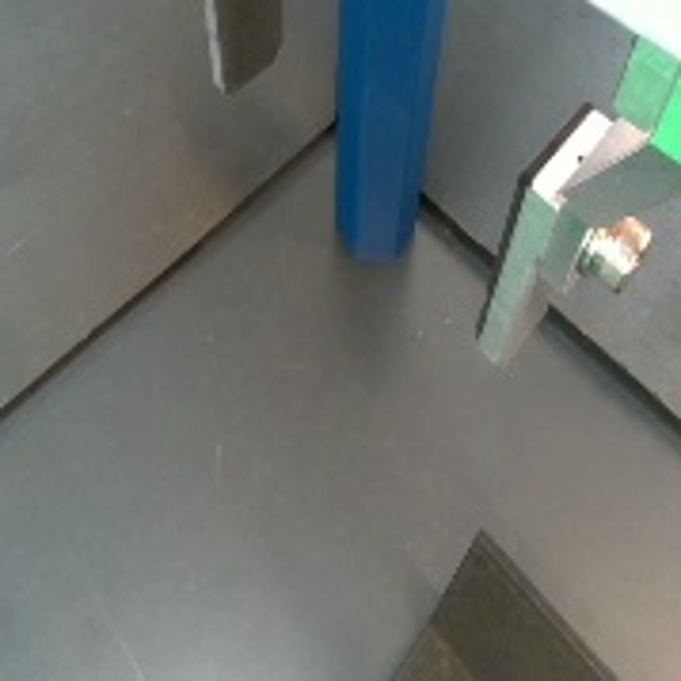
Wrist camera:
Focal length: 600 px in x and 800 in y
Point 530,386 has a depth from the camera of 32.9 centimetres.
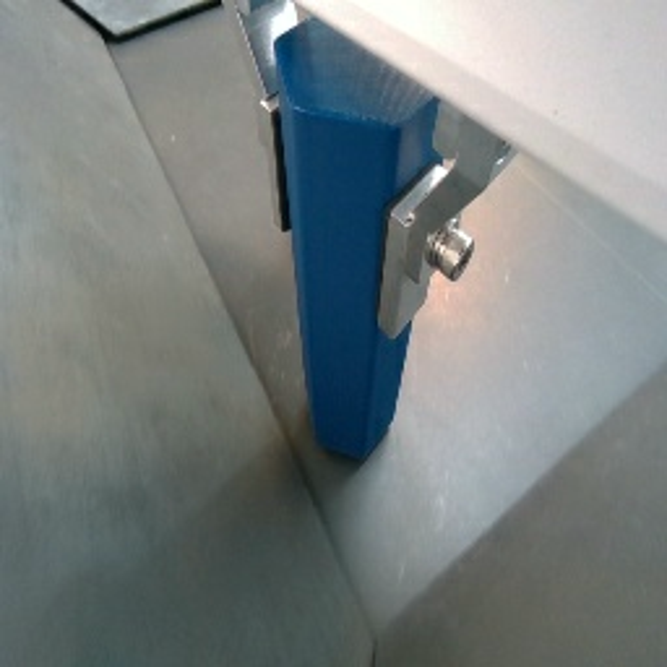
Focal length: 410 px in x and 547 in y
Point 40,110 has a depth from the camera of 26.4 centimetres.
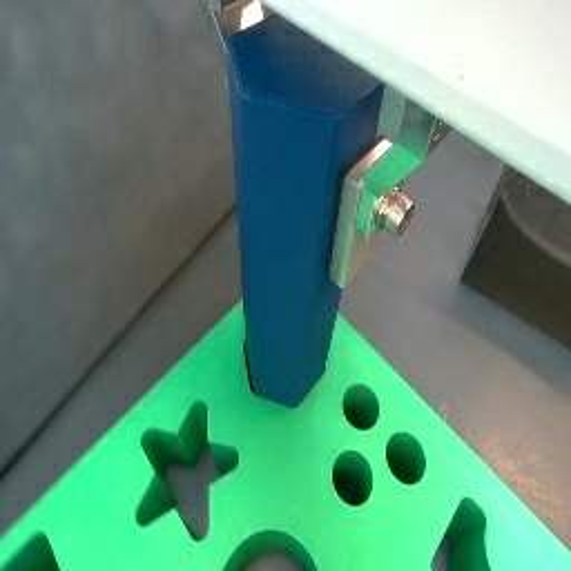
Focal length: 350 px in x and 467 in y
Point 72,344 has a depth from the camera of 25.9 centimetres.
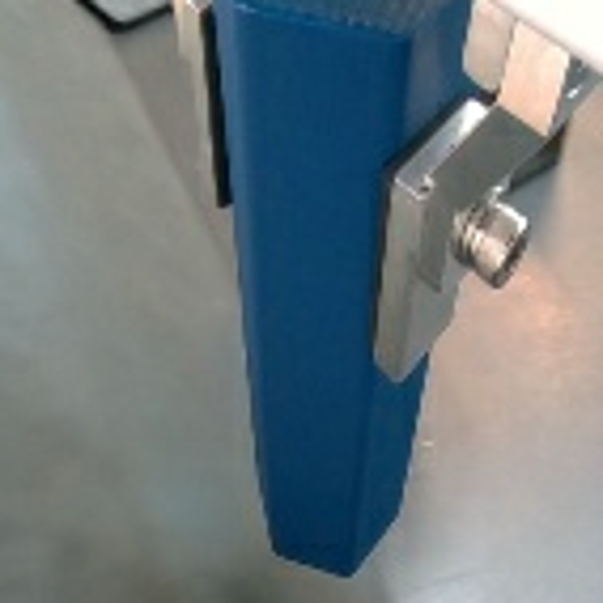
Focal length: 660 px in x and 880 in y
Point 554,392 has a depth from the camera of 35.5 centimetres.
